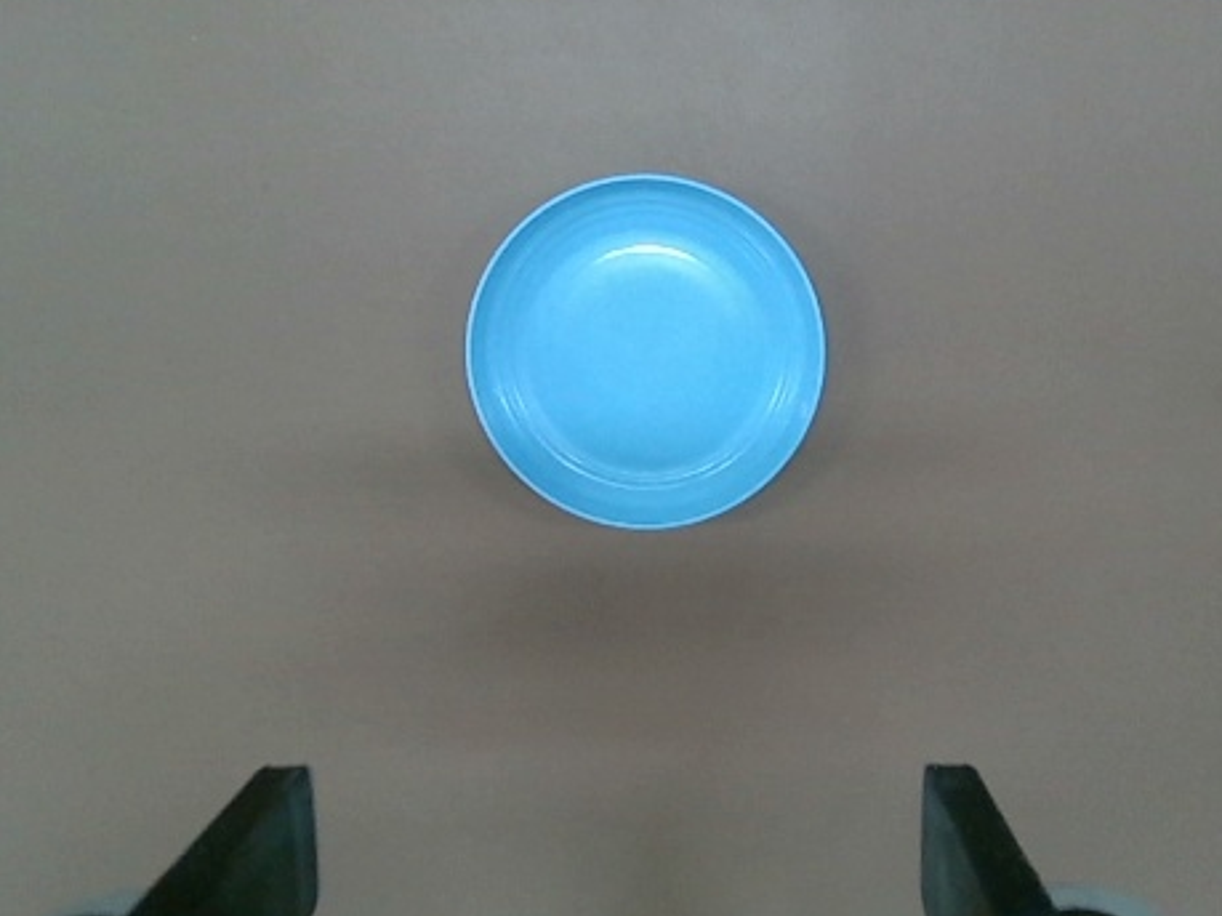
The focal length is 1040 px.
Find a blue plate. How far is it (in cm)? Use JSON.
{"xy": [645, 339], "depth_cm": 58.6}
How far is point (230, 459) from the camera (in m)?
0.60
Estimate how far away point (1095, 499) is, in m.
0.61
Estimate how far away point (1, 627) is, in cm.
61.2
